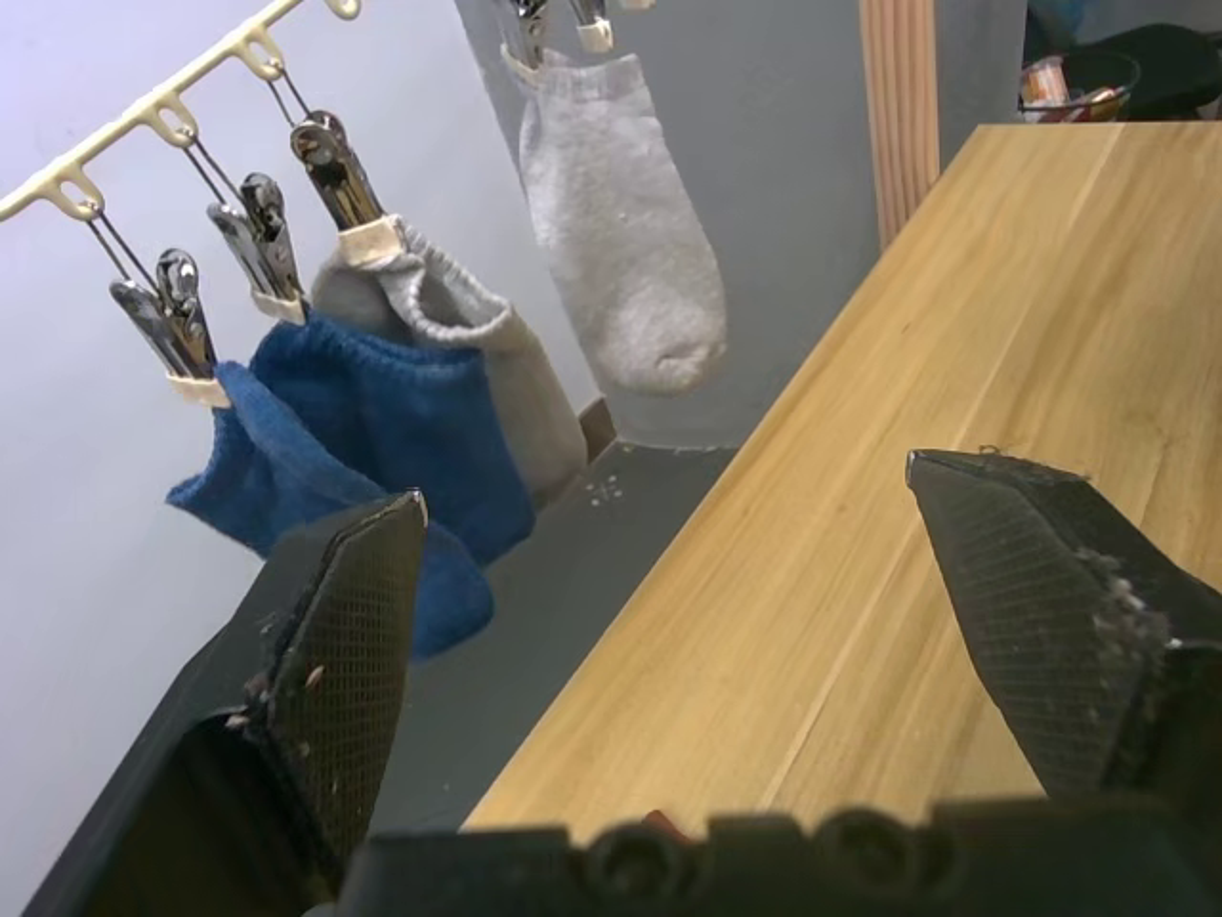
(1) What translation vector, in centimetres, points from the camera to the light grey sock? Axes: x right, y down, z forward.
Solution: (0.2, -10.9, 36.0)
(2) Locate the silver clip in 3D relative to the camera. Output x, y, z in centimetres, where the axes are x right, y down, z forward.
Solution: (-9.8, -10.4, 25.1)
